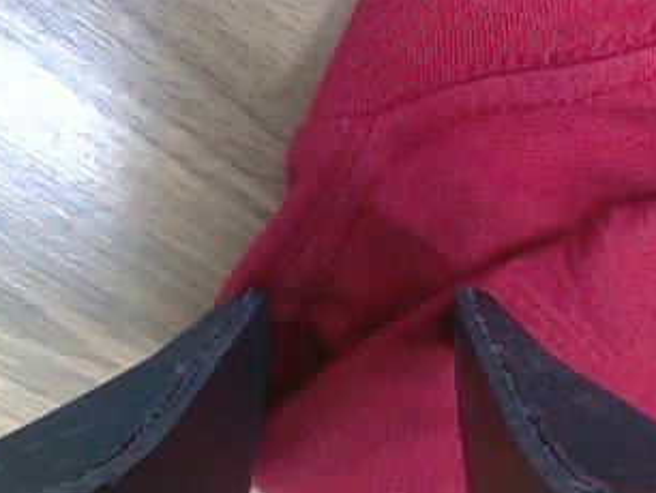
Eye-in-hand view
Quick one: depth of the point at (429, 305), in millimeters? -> about 149 millimeters
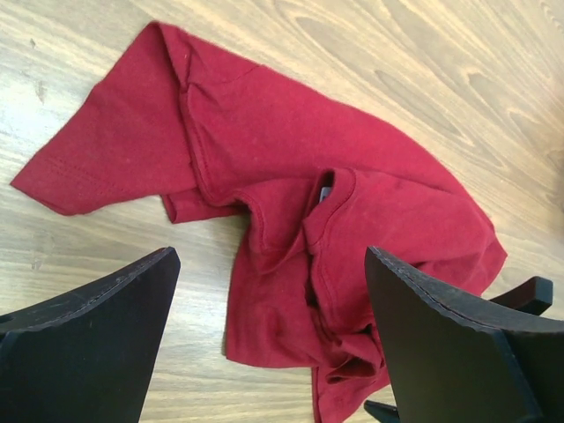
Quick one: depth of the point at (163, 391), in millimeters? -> about 247 millimeters
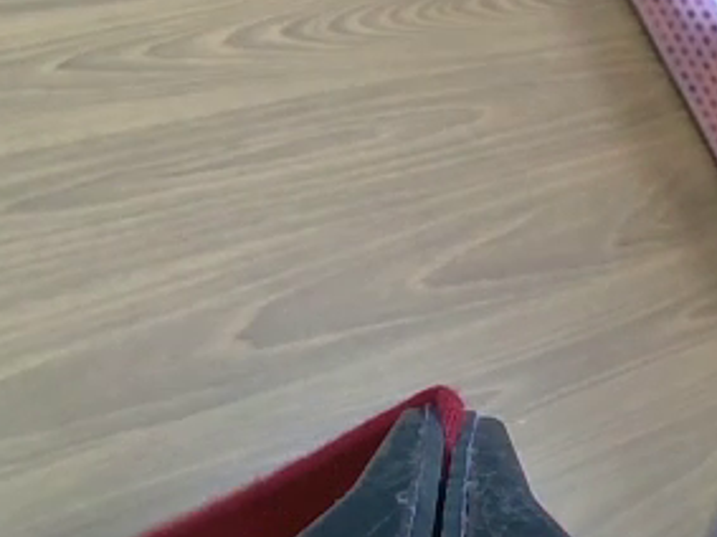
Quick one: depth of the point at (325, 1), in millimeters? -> about 618 millimeters
